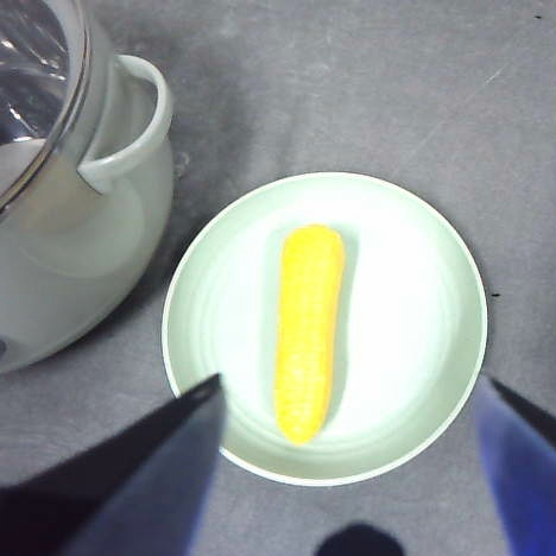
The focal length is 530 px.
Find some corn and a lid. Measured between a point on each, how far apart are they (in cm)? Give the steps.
Corn: pixel (314, 248), depth ≈ 33.0 cm
Lid: pixel (21, 44), depth ≈ 35.0 cm
Difference in the image plane ≈ 23.5 cm
Depth difference = 35.0 - 33.0 = 2.0 cm
Distance = sqrt(difference in the image plane^2 + depth difference^2) = sqrt(23.5^2 + 2.0^2) = 23.6 cm
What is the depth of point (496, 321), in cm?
34.9
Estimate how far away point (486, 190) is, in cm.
38.4
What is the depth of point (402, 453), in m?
0.303
